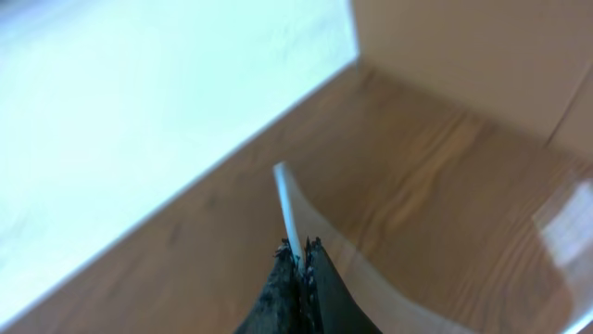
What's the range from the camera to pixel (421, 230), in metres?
0.433 metres
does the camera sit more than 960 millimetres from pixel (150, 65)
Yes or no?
No
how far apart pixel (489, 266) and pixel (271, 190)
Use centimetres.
35.0 centimetres
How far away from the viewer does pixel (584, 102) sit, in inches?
15.2 inches
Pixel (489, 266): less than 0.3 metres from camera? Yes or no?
No
